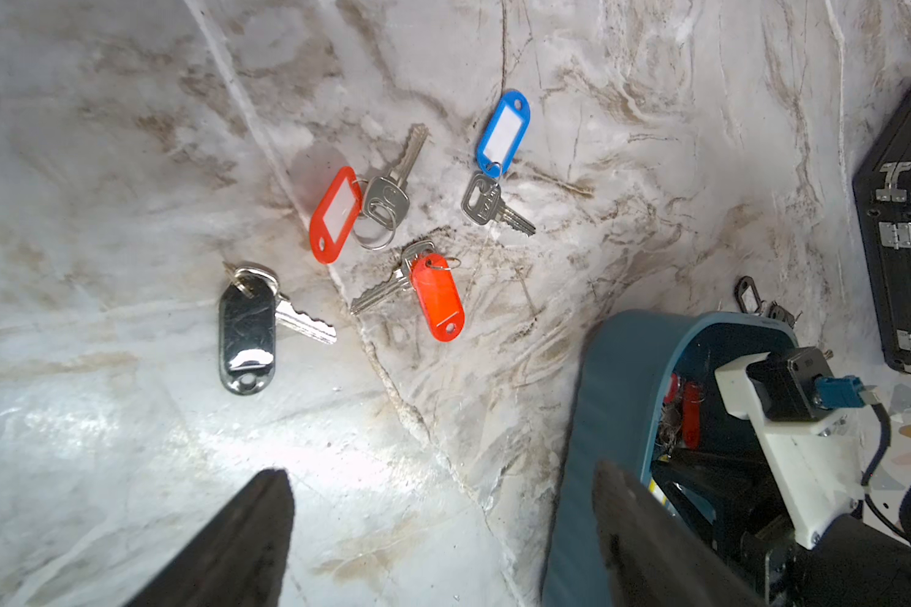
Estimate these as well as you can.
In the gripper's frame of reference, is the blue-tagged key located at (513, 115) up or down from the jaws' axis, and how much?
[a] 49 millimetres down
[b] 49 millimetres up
b
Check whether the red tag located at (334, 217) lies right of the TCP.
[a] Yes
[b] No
b
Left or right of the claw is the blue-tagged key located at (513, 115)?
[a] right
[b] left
a
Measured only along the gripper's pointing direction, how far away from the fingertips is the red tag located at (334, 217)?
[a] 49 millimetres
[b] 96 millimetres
b
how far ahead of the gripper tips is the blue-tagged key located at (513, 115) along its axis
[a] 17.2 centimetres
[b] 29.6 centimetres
a
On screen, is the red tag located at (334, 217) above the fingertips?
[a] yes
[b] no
a
